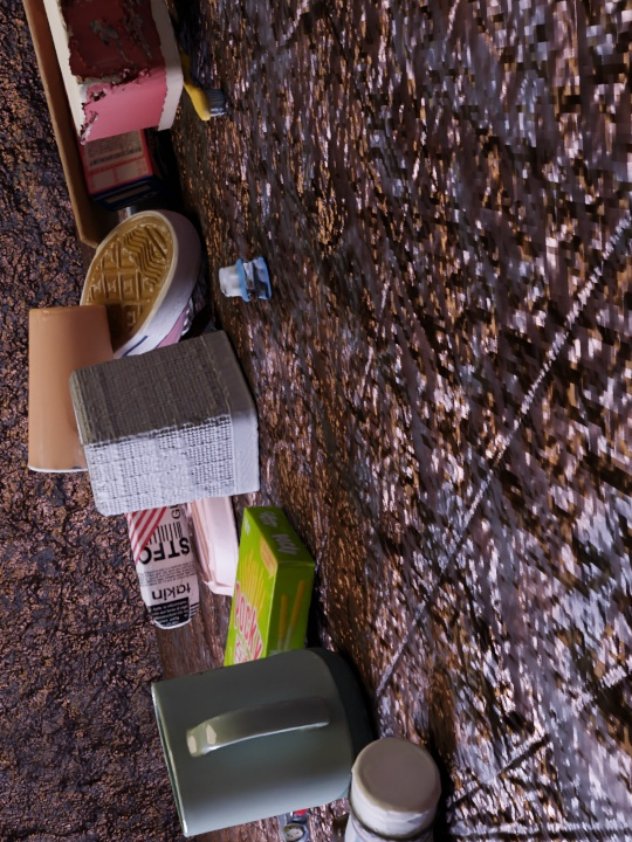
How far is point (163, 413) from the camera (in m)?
0.699
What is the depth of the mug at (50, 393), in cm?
82.4
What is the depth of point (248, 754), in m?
0.528
